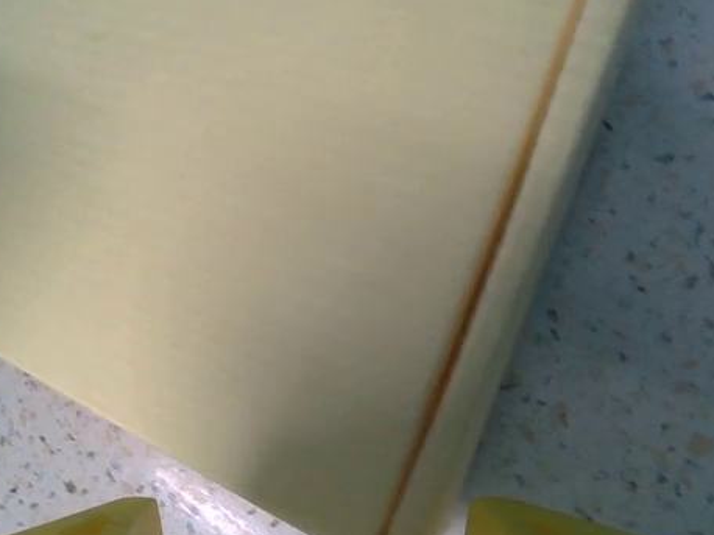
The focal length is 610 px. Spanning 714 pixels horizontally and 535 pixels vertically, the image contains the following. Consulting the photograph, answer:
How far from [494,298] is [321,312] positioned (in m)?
0.027

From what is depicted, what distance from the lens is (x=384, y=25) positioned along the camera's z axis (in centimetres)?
10.0

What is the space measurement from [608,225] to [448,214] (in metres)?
0.047

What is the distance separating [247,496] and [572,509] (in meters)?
0.064

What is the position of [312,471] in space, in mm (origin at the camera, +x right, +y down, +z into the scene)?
(-7, 33, 97)

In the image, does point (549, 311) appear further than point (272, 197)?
Yes

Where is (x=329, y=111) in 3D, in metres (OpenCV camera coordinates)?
(-0.005, -0.026, 0.102)

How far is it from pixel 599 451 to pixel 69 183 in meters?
0.118

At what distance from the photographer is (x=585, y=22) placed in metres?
0.090

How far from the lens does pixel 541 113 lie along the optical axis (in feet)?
0.298

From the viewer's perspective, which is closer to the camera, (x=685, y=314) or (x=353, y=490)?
(x=353, y=490)

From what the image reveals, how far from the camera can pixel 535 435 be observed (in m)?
0.124

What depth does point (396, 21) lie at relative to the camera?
0.326 ft

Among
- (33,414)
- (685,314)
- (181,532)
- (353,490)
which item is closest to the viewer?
(353,490)

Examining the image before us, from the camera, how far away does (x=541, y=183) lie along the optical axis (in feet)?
0.296

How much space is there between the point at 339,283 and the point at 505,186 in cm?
2.9

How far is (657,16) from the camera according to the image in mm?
127

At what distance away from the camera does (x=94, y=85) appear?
0.121 meters

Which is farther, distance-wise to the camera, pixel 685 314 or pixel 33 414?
pixel 33 414

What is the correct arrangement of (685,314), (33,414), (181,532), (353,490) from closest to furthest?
1. (353,490)
2. (685,314)
3. (181,532)
4. (33,414)

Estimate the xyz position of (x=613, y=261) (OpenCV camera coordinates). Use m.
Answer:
(0.050, -0.001, 0.124)

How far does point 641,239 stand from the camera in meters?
0.123

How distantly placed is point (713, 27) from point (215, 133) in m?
0.096
